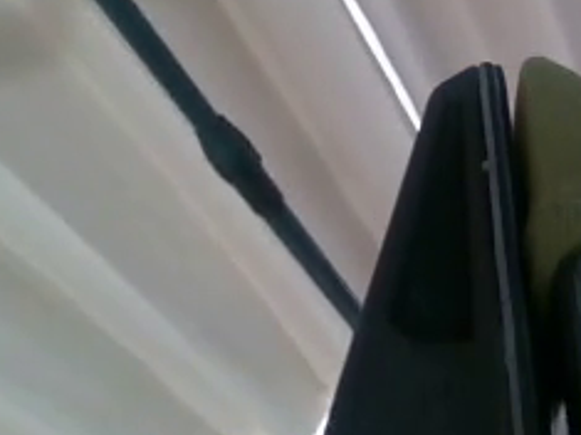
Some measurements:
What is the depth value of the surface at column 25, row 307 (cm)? 107.4 cm
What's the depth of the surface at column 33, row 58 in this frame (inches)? 33.2 in
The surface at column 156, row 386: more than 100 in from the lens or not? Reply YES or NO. NO
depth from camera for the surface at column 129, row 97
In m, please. 0.892 m
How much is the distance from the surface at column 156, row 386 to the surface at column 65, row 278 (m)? 0.256 m
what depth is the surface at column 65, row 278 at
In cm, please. 105.9 cm
